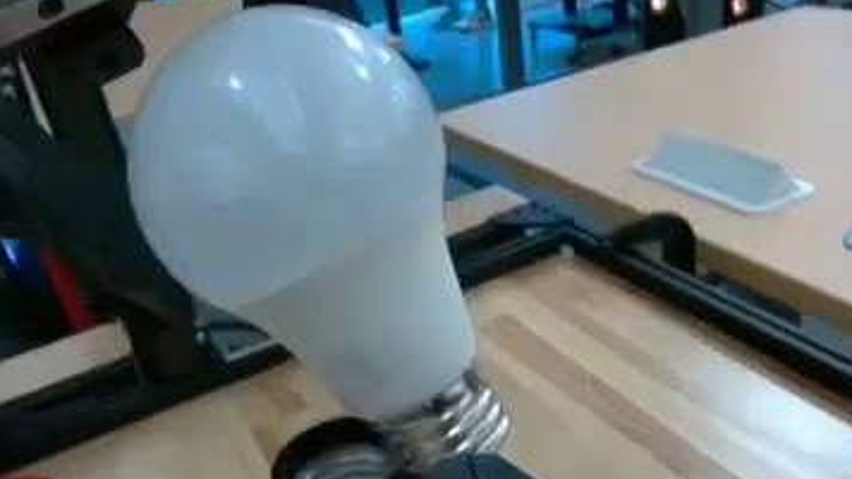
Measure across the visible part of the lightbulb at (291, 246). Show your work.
Real size: about 4.8 cm
Edges: (173, 273), (442, 213)
Size in the image = sqrt((442 - 173)^2 + (273 - 213)^2) = 276 px
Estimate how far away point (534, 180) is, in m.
0.910
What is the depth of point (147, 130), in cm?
12.8
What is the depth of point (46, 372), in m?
0.679
